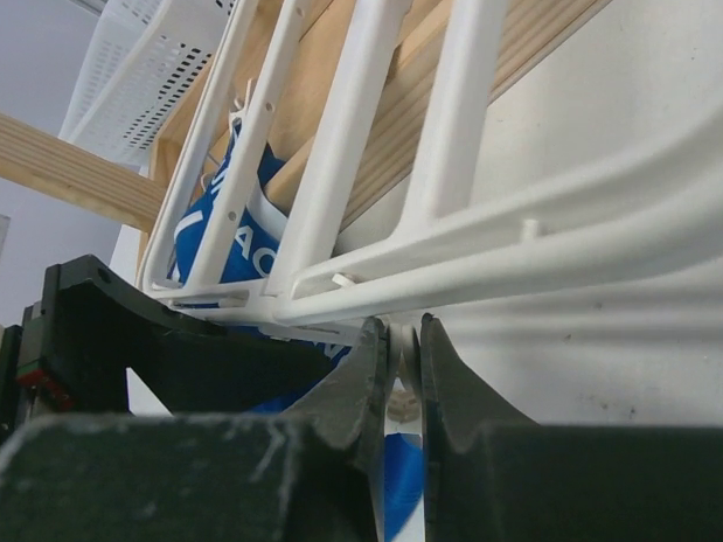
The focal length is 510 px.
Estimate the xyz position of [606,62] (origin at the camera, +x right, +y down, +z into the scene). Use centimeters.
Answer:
(11.1, -9.5, 21.6)

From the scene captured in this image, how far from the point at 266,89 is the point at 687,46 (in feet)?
0.683

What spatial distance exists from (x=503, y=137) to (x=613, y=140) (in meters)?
0.061

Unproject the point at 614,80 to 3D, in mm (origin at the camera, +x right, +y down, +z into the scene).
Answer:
(112, -85, 210)

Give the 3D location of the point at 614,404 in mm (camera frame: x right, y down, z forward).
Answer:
(89, 47, 168)

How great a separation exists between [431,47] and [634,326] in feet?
0.519

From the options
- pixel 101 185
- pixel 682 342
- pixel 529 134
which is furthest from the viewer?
pixel 101 185

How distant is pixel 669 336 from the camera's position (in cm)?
16.1

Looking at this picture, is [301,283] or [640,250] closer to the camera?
[640,250]

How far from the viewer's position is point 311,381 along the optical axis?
261 millimetres

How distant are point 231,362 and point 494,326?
0.397 feet

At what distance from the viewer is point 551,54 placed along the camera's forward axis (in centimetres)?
24.3

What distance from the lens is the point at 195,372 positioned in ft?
0.761

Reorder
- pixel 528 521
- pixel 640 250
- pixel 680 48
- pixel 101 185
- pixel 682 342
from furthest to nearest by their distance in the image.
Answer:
pixel 101 185 → pixel 680 48 → pixel 682 342 → pixel 640 250 → pixel 528 521

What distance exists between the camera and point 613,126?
7.98 inches

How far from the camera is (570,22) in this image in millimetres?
232

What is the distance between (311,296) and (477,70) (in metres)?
0.090

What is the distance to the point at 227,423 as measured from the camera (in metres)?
0.035

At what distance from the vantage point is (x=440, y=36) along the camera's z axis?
0.233 meters

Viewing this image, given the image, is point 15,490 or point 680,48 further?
point 680,48

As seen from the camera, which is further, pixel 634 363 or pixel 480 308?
pixel 480 308

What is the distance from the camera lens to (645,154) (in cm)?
8.0

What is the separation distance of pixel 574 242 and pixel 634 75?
0.527ft
